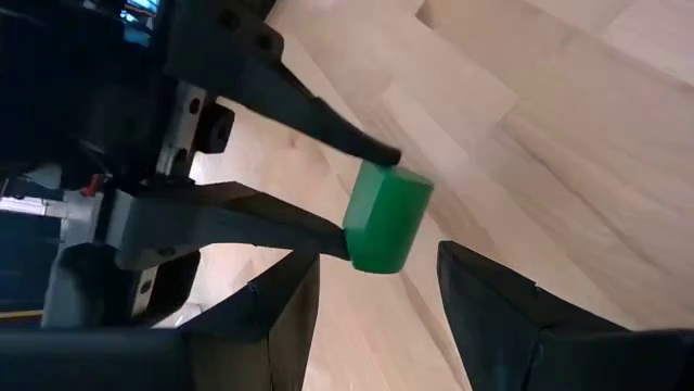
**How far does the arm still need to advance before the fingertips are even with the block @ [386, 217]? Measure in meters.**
0.008 meters

